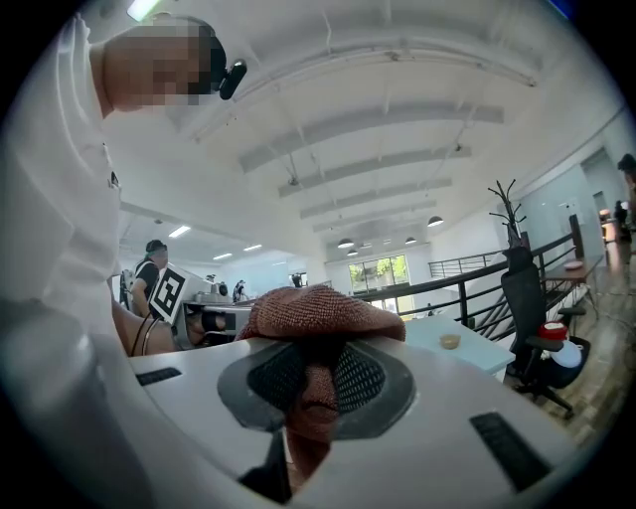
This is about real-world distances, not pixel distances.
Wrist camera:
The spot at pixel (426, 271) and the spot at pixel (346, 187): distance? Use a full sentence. The actual distance between the spot at pixel (426, 271) and the spot at pixel (346, 187) is close to 626 cm.
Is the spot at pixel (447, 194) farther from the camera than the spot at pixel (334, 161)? Yes
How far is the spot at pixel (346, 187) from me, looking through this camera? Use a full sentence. The range from the camera to the spot at pixel (346, 187) is 430 cm.
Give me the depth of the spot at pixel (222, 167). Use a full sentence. The distance between the lens and the spot at pixel (222, 167) is 223 cm.
